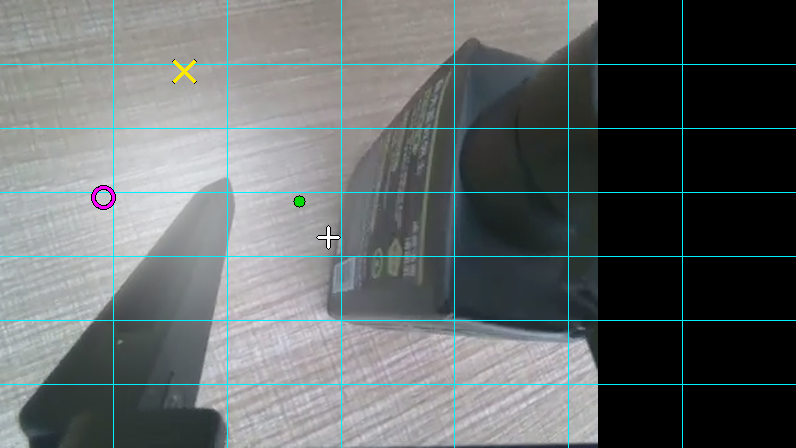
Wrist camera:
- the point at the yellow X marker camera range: 18.8 centimetres
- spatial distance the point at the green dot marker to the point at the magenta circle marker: 7.4 centimetres
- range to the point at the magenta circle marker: 17.5 centimetres
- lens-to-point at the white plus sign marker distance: 18.9 centimetres
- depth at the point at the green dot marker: 18.9 centimetres
